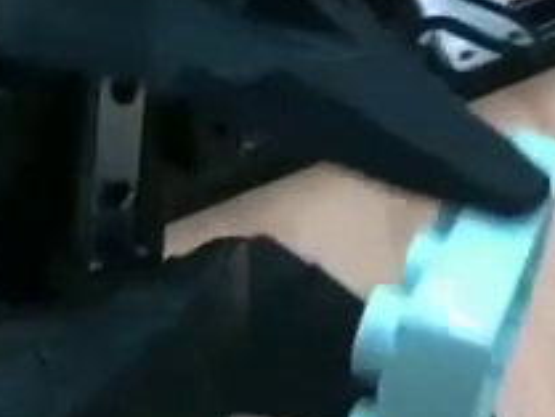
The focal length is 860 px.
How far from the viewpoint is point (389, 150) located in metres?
0.11

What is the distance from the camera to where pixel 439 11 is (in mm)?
509

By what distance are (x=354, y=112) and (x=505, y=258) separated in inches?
1.13

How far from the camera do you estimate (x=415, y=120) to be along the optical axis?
0.362ft

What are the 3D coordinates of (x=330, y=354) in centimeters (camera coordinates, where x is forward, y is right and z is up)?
(12.9, 0.8, -2.1)

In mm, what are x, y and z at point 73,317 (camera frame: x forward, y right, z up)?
(145, -31, -17)

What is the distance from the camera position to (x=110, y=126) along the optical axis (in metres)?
0.16

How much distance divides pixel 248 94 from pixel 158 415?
1.91 inches

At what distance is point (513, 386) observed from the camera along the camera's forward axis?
1.054ft

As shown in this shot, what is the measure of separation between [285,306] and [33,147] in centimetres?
5.1

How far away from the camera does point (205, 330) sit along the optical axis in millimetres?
95

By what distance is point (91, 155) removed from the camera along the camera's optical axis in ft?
0.52

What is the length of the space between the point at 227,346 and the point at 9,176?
6.8cm

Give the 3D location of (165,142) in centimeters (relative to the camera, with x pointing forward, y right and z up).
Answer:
(17.0, -2.0, 1.3)

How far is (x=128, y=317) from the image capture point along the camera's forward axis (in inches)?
3.43

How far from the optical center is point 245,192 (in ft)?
1.72

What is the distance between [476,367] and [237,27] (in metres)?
0.06
